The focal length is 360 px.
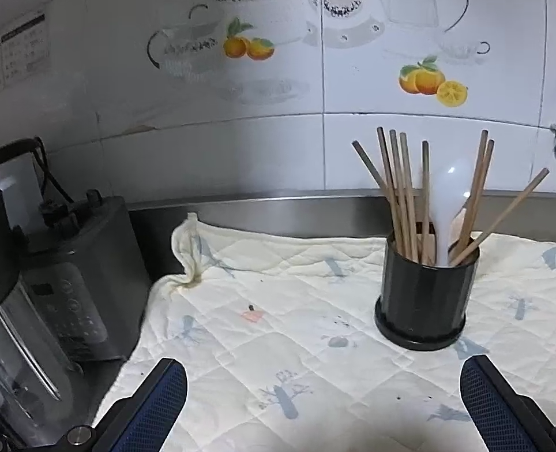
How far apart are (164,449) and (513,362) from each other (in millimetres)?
379

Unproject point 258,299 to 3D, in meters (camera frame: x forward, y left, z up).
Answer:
(0.465, 0.027, -0.097)

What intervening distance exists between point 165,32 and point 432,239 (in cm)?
43.4

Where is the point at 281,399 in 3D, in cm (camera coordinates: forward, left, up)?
(32.0, -0.1, -16.8)

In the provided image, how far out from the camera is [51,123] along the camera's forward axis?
0.465 metres

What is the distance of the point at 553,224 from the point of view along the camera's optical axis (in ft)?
1.523

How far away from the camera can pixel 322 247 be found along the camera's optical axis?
1.630ft

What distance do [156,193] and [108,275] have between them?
7.08 inches

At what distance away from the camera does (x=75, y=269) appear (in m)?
0.323

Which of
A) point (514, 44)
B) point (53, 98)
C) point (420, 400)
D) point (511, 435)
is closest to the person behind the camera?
point (511, 435)

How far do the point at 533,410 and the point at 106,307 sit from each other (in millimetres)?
394

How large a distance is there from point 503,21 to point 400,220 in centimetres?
33.3

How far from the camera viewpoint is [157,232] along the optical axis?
505mm

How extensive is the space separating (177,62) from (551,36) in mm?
536

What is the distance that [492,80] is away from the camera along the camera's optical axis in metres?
0.404

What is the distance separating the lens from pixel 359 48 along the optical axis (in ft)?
1.339

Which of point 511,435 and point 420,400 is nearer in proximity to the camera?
point 511,435

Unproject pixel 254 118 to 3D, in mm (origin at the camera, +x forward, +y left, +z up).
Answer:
(461, 33, 143)

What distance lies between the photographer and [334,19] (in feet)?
1.290

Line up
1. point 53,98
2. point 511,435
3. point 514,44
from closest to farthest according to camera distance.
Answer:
point 511,435 → point 514,44 → point 53,98

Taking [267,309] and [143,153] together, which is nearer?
[267,309]

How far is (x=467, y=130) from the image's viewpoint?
44.2 cm

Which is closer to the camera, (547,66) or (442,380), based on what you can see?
(442,380)
